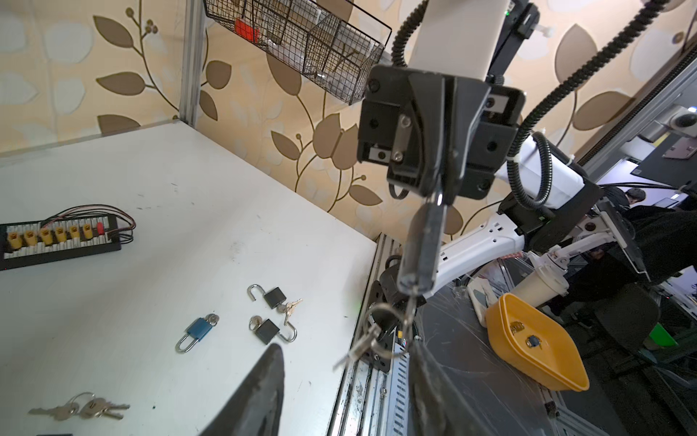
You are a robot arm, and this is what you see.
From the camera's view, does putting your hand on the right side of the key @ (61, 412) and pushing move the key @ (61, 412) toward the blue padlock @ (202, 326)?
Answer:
No
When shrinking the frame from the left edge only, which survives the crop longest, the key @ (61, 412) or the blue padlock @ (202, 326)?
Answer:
The blue padlock
